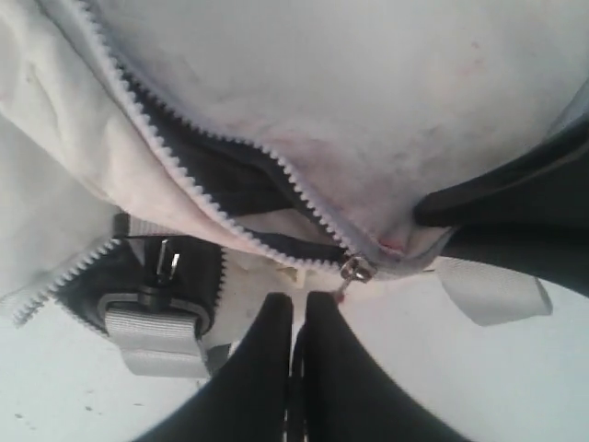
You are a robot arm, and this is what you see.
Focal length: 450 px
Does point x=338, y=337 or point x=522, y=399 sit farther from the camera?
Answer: point x=522, y=399
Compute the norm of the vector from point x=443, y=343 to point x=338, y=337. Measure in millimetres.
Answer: 215 millimeters
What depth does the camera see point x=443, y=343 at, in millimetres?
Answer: 281 millimeters
